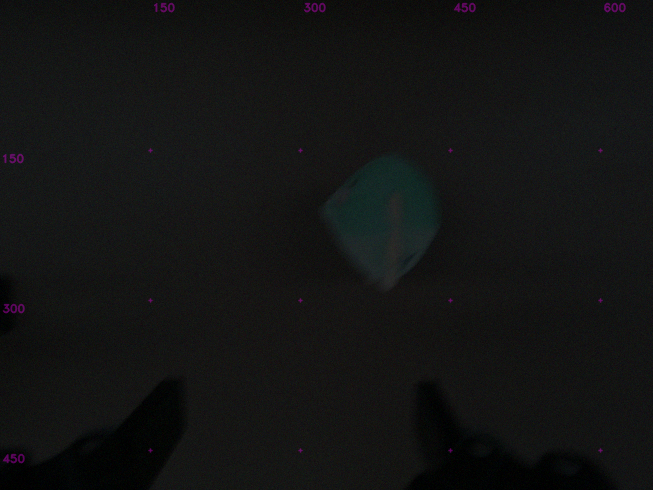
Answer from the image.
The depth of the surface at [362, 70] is 518 millimetres.
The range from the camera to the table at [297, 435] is 593 millimetres.
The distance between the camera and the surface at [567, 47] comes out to 508 millimetres.
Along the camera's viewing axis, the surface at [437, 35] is 510 millimetres out.
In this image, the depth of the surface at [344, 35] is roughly 512 millimetres.
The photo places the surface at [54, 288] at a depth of 570 millimetres.
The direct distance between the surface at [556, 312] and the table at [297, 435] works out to 419 millimetres.
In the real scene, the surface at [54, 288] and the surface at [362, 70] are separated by 533 millimetres, point to point.
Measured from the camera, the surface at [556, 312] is 558 millimetres away.
